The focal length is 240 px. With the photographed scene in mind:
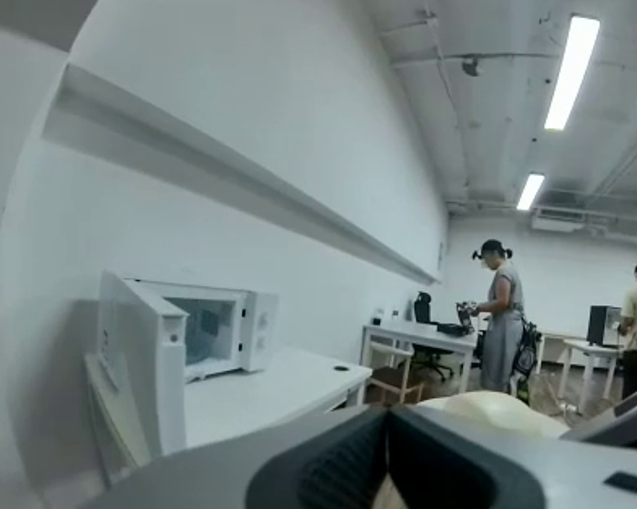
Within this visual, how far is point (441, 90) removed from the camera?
2.034m

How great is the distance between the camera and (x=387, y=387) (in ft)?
5.103

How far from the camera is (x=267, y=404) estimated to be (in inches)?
21.03

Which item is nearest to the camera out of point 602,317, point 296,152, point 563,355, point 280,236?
point 296,152

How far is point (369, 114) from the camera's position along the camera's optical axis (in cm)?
165.3

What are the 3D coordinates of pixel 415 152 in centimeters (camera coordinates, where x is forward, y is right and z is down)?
(252.4, 102.0, -118.0)

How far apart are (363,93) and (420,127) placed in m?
1.450

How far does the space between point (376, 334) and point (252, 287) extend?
1.308m

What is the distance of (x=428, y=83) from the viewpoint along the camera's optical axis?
2.018 meters

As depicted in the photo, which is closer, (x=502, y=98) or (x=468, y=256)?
(x=502, y=98)

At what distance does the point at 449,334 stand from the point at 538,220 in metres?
3.210

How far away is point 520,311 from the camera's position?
139.4 cm

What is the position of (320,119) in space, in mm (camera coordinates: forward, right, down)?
(1246, -14, -705)

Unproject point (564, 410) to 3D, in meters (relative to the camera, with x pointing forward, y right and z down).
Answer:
(1.382, 2.470, 1.626)

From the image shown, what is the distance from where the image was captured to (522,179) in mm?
2958

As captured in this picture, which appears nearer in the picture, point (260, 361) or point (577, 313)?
point (260, 361)

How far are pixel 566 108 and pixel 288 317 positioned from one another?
8.788 feet

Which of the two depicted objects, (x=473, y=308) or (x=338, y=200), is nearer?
(x=338, y=200)

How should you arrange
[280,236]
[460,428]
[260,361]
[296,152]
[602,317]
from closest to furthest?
[460,428]
[260,361]
[296,152]
[280,236]
[602,317]

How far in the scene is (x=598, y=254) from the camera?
8.626ft

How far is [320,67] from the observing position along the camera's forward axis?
1.198 metres

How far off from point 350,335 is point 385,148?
1.556 m

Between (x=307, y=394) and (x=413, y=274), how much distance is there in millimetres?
2932
